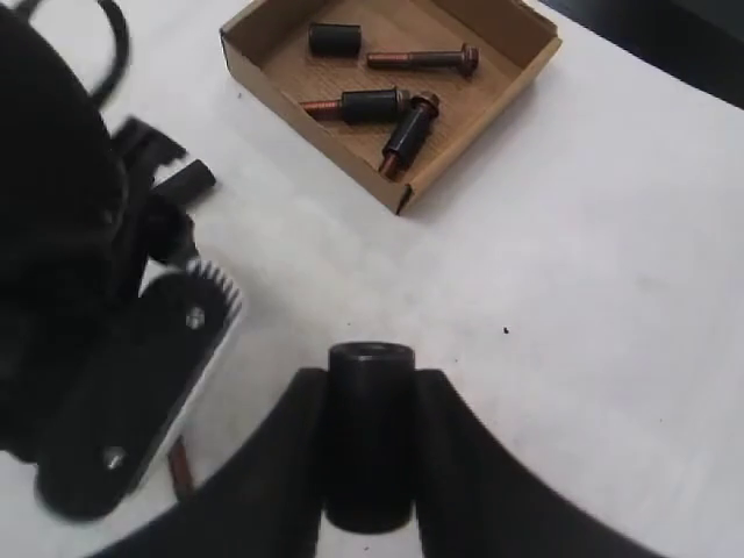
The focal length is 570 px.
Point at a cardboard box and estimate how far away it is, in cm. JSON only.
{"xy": [477, 128], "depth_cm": 33.2}
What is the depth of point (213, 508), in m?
0.071
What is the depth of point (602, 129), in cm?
39.4
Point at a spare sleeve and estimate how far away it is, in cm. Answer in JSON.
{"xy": [334, 38], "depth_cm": 37.8}
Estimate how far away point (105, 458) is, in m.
0.149
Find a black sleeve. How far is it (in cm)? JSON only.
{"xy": [370, 448], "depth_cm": 10.5}
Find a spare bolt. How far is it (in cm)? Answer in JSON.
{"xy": [424, 57], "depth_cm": 38.3}
